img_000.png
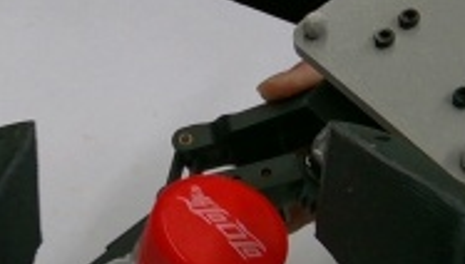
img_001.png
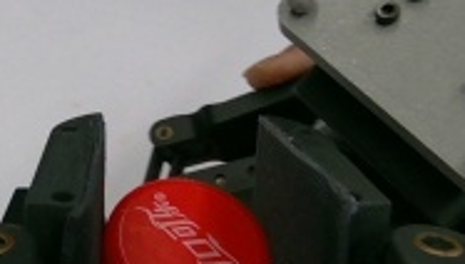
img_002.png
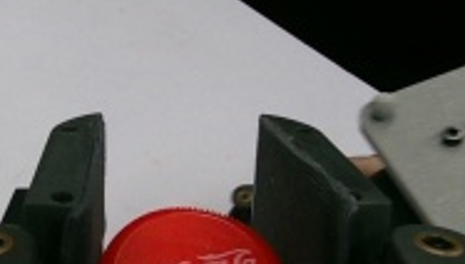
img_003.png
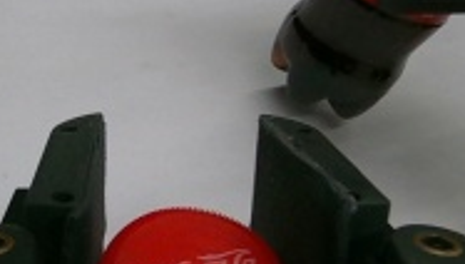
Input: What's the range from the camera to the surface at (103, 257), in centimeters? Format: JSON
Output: {"value_cm": 8.8}
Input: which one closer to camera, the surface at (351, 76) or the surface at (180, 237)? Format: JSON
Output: {"value": "surface at (180, 237)"}
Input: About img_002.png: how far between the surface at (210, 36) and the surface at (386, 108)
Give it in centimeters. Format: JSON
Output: {"value_cm": 37.8}
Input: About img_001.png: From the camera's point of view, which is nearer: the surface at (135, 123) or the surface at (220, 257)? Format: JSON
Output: {"value": "surface at (220, 257)"}
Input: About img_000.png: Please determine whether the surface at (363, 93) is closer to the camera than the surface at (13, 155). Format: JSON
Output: {"value": false}
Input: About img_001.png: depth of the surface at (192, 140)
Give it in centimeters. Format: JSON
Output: {"value_cm": 17.6}
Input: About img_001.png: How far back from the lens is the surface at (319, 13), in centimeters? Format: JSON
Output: {"value_cm": 12.2}
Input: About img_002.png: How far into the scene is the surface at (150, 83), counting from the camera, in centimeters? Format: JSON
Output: {"value_cm": 43.3}
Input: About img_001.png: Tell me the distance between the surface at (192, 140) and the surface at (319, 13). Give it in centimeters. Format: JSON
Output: {"value_cm": 6.9}
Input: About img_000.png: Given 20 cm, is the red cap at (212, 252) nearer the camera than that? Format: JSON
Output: {"value": true}
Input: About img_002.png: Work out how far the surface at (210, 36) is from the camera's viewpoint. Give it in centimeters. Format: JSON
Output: {"value_cm": 50.6}
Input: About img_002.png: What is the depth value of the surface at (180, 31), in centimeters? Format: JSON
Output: {"value_cm": 49.7}
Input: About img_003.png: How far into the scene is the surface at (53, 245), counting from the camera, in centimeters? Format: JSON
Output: {"value_cm": 7.6}
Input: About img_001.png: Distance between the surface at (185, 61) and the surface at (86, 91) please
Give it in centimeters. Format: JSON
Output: {"value_cm": 8.5}
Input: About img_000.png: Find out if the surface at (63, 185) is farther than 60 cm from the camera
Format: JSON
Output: {"value": false}
